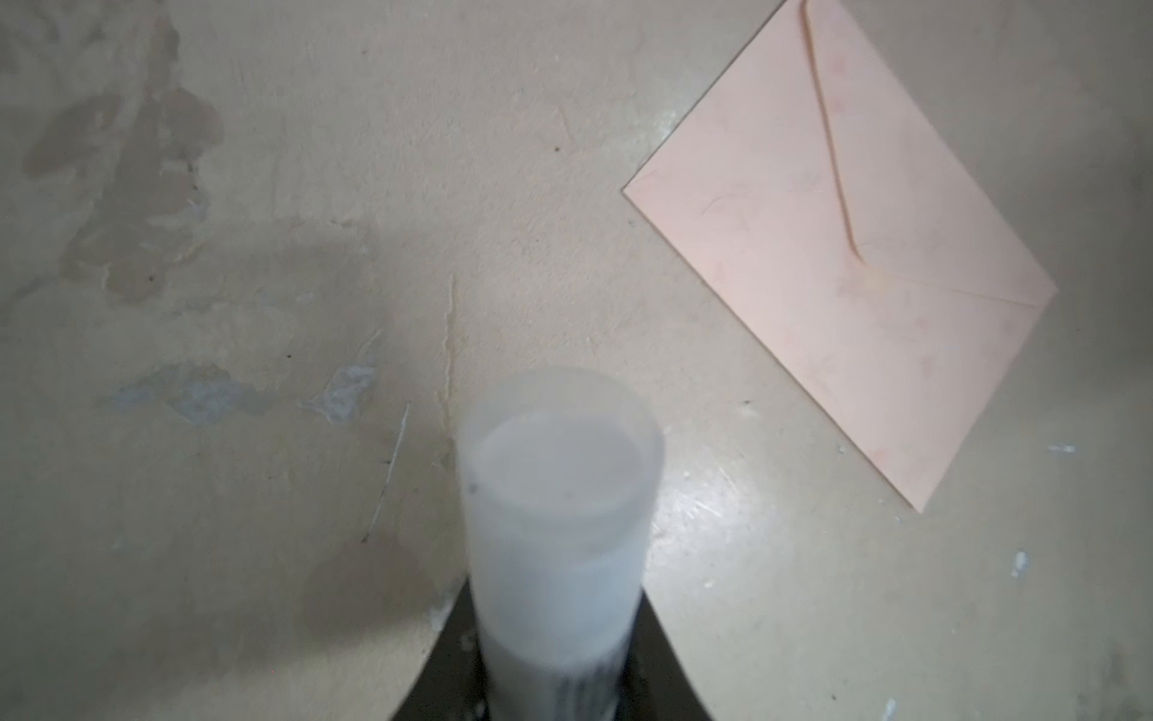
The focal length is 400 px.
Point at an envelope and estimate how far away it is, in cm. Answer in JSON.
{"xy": [806, 188], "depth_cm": 15.0}
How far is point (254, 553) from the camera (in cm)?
11.6
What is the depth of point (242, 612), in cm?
11.5
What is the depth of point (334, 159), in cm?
12.2
